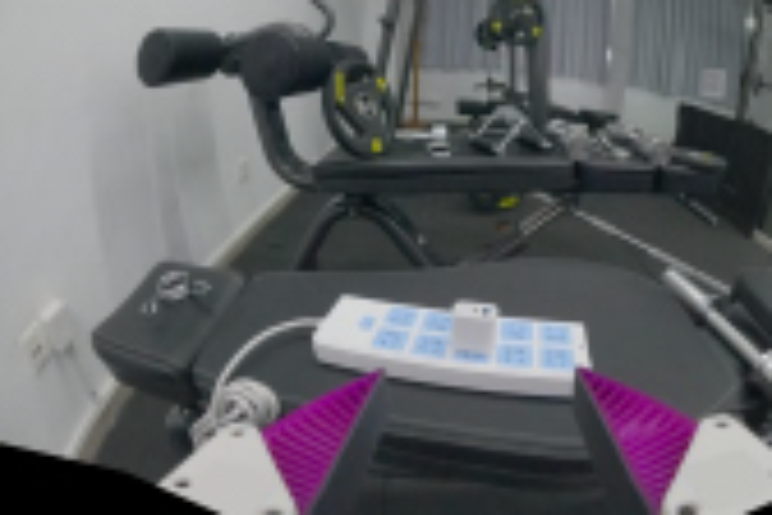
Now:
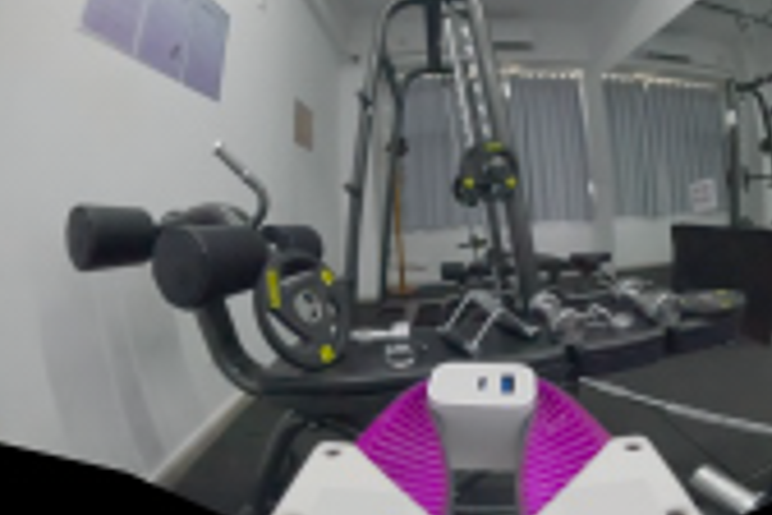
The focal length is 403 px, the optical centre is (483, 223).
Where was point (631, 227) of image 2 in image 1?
[641, 98]
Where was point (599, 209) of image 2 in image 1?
[614, 75]
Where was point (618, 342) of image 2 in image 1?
[616, 166]
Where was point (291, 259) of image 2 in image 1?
[355, 65]
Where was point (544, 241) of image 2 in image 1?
[557, 94]
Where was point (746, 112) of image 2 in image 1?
[771, 25]
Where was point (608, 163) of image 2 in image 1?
[629, 34]
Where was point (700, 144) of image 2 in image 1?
[721, 40]
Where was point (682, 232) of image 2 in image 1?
[688, 112]
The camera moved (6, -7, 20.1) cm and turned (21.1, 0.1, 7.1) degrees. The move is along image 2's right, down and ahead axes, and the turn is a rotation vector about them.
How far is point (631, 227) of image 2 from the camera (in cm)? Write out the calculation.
Same point in image 1: (641, 98)
Lens distortion: too large to triangulate
Depth ~ 479.8 cm
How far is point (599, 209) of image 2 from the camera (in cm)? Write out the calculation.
Same point in image 1: (614, 75)
Lens distortion: too large to triangulate
Depth ~ 471.3 cm
